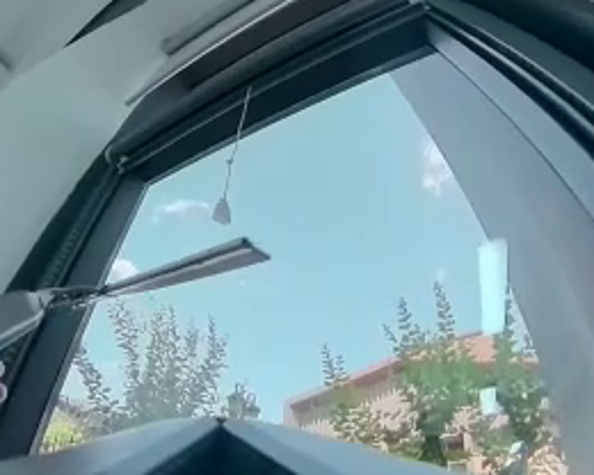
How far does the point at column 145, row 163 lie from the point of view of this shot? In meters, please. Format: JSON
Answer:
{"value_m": 0.657}
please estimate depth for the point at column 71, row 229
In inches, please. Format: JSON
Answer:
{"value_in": 20.4}
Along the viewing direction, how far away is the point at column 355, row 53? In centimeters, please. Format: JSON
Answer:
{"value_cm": 53.0}
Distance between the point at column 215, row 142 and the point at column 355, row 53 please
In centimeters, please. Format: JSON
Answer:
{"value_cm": 30.2}
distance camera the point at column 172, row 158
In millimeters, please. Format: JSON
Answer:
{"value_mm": 668}
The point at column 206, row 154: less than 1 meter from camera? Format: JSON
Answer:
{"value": true}
